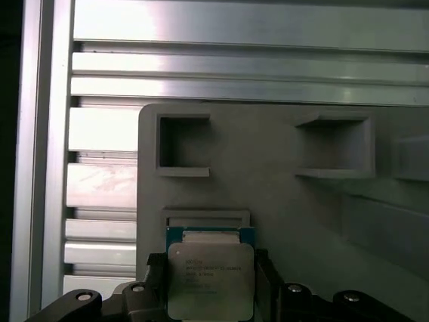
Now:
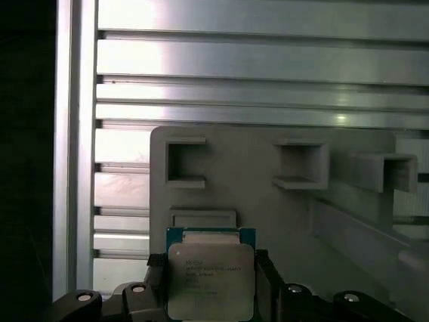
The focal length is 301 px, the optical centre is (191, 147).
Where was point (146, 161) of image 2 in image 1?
[134, 148]
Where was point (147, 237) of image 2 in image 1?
[134, 247]
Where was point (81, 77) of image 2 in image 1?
[53, 43]
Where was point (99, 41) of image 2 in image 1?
[77, 0]
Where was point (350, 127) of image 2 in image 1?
[389, 105]
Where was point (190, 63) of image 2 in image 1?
[189, 27]
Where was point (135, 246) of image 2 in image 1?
[118, 259]
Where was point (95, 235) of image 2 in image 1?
[67, 244]
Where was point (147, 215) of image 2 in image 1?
[134, 219]
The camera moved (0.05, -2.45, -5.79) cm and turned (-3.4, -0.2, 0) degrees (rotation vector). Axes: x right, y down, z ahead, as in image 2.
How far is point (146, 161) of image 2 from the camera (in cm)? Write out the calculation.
Match in image 1: (134, 148)
Lens distortion: small
With the camera's turn undone = (134, 148) rotated by (3.4, 0.2, 0) degrees = (135, 130)
Parallax in y = 130 − 161 = -31 px
Pixels from centre = 130 − 147 = -17 px
Depth = (focal length × move down − pixels from centre × move ahead) ÷ parallax = (301 × (-2.45) − (-17) × (-5.79)) ÷ (-31) = (-737.45 − 98.43) ÷ (-31) = -835.88 ÷ (-31) = 27.0 cm
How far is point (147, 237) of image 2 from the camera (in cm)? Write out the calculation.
Match in image 1: (134, 247)
Lens distortion: small
With the camera's turn undone = (134, 247) rotated by (3.4, 0.2, 0) degrees = (136, 227)
Parallax in x = 136 − 147 = -11 px
Pixels from centre = 136 − 191 = -55 px
Depth = (focal length × move right − pixels from centre × move ahead) ÷ parallax = (301 × 0.05 − (-55) × (-5.79)) ÷ (-11) = (15.05 − 318.45) ÷ (-11) = -303.4 ÷ (-11) = 27.6 cm
